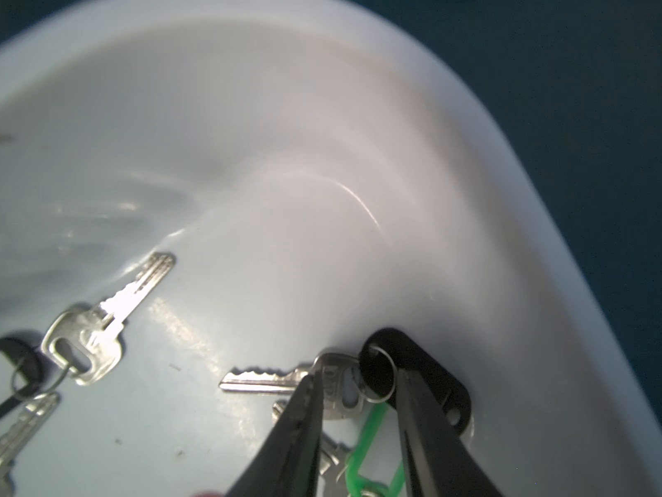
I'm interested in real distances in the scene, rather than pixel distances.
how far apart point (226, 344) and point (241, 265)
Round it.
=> 0.03 meters
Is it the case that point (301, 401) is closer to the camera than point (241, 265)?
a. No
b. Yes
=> b
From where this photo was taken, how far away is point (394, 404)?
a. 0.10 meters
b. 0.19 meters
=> a
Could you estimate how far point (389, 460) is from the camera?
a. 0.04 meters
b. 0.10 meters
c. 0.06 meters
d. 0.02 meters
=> b
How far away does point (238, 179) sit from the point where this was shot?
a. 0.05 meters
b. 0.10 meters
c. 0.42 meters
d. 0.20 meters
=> b
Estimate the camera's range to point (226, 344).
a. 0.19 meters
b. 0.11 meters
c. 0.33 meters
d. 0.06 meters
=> b
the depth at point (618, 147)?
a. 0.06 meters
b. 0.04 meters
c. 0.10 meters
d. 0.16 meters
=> c
